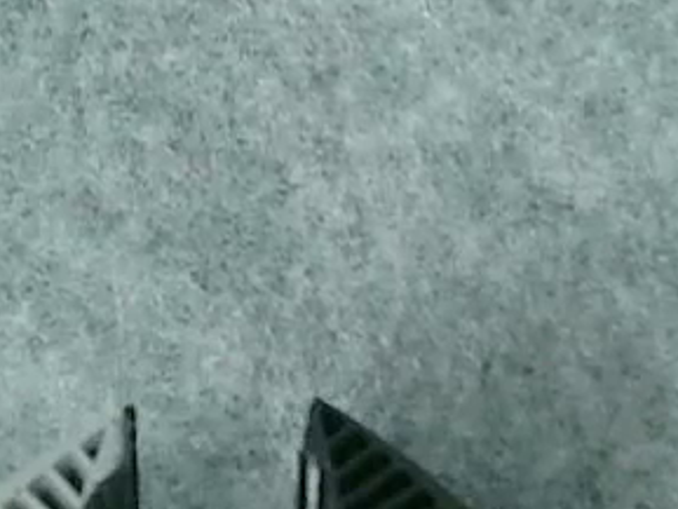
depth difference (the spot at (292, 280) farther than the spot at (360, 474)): 3.6 centimeters
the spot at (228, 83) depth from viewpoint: 16.1 centimeters
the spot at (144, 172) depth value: 15.8 centimeters
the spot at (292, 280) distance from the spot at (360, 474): 4.3 centimeters
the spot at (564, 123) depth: 17.1 centimeters
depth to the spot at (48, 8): 15.8 centimeters
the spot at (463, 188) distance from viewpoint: 16.6 centimeters
